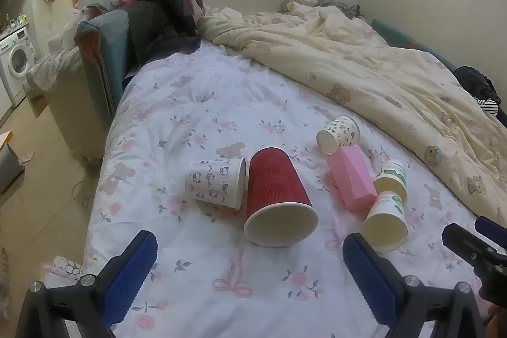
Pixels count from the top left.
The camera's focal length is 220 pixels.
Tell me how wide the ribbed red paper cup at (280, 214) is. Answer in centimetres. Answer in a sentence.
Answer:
The real-world width of the ribbed red paper cup at (280, 214) is close to 7.4 cm.
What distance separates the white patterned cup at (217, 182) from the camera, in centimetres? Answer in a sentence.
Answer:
The camera is separated from the white patterned cup at (217, 182) by 26.6 cm.
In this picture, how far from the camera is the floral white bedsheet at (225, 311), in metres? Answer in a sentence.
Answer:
The distance from the camera to the floral white bedsheet at (225, 311) is 0.206 m.
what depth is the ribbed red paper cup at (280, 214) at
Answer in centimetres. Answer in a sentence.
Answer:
The ribbed red paper cup at (280, 214) is at a depth of 23.1 cm.
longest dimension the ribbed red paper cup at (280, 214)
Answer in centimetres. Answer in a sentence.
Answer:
The longest visible dimension of the ribbed red paper cup at (280, 214) is 12.5 cm.
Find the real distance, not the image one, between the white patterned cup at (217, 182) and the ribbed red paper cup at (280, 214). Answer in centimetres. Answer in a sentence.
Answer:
The ribbed red paper cup at (280, 214) lies at a distance from the white patterned cup at (217, 182) of about 8.7 cm.
